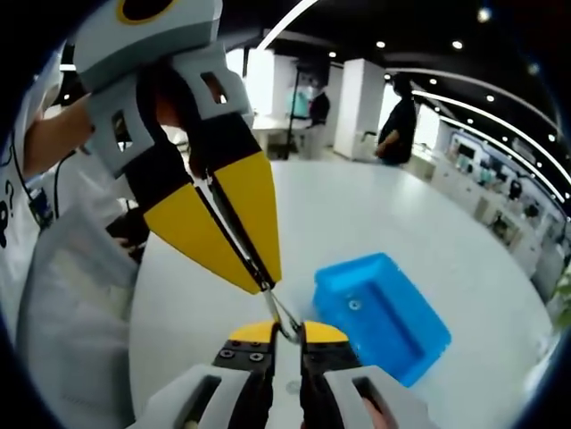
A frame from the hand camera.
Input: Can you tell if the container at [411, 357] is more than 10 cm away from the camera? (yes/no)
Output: yes
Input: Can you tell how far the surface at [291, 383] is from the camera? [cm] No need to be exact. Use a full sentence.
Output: In camera coordinates, the surface at [291, 383] has a depth of 15 cm.
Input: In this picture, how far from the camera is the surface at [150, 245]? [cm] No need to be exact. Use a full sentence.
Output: In camera coordinates, the surface at [150, 245] has a depth of 30 cm.
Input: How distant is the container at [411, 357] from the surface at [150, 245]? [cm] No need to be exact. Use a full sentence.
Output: The actual distance between the surface at [150, 245] and the container at [411, 357] is close to 47 cm.
